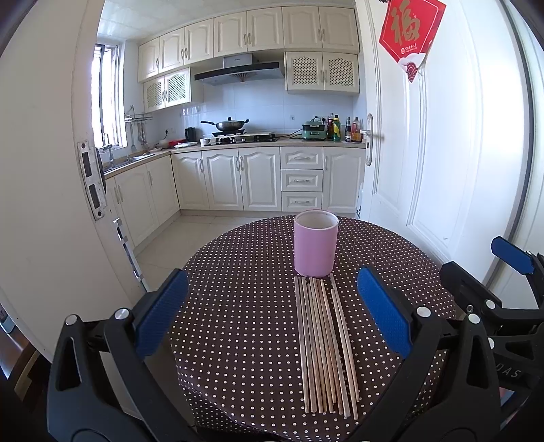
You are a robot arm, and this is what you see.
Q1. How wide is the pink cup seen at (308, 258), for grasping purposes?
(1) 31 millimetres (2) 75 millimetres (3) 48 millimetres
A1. 2

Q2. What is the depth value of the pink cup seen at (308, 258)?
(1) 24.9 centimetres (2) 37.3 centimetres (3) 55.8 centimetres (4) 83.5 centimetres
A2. 2

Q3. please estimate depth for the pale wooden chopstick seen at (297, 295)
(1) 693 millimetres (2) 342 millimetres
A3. 2

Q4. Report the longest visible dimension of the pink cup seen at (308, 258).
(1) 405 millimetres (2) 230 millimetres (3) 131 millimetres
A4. 3

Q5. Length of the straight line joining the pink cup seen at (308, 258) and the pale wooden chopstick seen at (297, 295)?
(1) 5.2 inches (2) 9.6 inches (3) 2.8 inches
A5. 3

